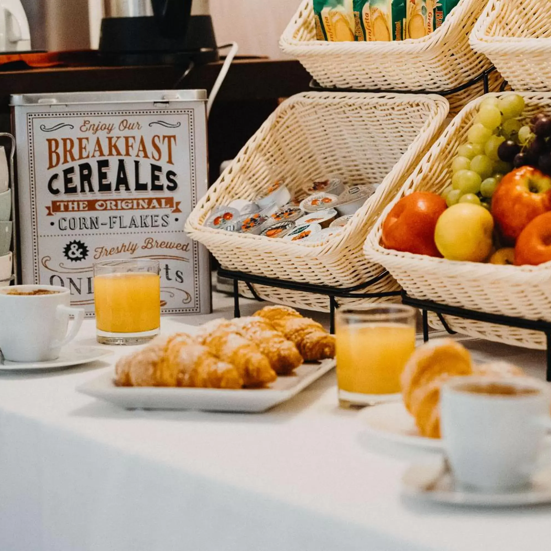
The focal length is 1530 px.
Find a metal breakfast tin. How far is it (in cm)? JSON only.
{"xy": [111, 189], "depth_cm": 212.8}
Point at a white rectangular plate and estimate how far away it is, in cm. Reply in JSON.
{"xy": [207, 394], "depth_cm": 159.2}
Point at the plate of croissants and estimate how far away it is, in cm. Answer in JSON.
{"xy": [221, 365], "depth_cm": 159.8}
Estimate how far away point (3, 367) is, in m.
1.763
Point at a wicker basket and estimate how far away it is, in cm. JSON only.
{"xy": [523, 281], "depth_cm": 166.1}
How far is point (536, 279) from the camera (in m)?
1.649
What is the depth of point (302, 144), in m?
2.256
